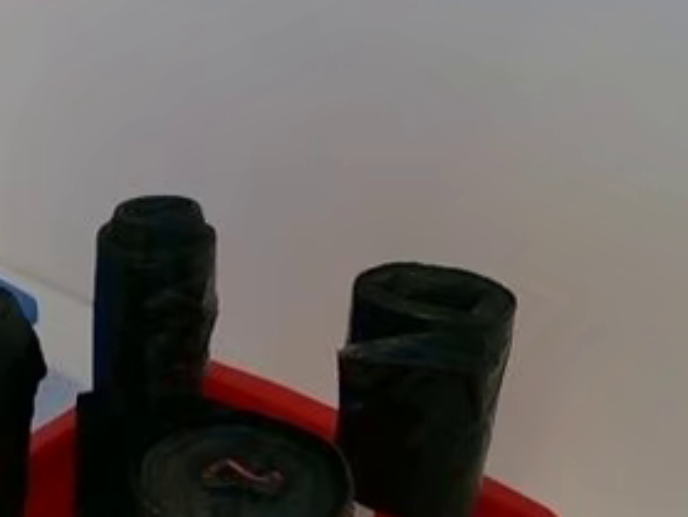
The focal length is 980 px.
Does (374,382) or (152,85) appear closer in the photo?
(374,382)

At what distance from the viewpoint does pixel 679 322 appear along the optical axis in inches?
16.19

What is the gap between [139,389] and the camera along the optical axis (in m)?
0.318

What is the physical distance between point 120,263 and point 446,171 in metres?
0.178

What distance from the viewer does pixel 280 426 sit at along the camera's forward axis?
0.216 m

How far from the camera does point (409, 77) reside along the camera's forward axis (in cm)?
43.4

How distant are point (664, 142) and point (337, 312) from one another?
174mm

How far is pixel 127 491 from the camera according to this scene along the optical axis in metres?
0.207

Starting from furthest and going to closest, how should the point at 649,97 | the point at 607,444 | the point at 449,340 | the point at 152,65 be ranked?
the point at 152,65, the point at 607,444, the point at 649,97, the point at 449,340

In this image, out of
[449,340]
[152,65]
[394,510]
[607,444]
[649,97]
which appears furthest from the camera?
[152,65]

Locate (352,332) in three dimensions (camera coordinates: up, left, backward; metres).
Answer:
(-0.022, -0.002, -0.289)

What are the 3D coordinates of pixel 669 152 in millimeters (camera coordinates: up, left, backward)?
(41, -122, -393)

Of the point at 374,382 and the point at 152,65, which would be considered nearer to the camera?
the point at 374,382

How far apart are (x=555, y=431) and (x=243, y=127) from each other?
205mm

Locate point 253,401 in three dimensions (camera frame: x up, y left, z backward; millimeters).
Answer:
(-58, 37, -395)

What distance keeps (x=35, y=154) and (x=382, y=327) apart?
1.150 ft

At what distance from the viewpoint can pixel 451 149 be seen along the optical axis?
1.428 ft

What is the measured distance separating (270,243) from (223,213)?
3.1 centimetres

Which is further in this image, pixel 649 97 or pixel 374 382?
pixel 649 97

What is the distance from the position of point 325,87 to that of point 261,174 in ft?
0.193

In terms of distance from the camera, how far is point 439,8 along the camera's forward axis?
16.48 inches

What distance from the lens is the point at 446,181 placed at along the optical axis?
0.440 meters

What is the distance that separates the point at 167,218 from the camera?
0.315 m
